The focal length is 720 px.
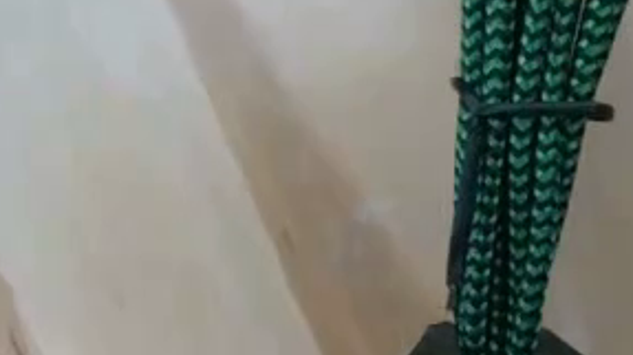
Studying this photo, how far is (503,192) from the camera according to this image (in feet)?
0.282

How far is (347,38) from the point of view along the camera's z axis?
124 mm

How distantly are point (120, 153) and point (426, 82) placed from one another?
0.053m

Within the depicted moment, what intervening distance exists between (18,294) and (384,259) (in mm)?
62

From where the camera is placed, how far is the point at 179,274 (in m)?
0.126

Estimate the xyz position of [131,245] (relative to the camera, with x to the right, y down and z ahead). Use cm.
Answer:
(-3.1, 1.2, 12.6)

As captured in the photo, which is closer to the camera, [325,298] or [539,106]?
[539,106]

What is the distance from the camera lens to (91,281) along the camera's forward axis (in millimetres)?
127

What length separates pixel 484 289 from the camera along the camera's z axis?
88 millimetres

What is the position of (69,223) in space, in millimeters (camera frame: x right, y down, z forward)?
(-41, 8, 127)

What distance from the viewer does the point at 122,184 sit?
126 mm

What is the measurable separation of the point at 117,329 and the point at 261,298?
0.081 ft

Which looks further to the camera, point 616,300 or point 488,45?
point 616,300

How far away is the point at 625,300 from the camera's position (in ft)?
0.410

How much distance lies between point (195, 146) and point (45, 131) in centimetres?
2.4

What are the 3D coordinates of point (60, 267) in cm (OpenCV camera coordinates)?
(-4.2, 1.6, 12.7)

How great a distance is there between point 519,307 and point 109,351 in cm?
7.5

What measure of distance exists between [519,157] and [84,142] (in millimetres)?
75

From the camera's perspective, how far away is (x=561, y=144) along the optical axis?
0.082m

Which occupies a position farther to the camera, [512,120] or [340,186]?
[340,186]

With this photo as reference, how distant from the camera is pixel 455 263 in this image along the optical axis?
0.090 meters
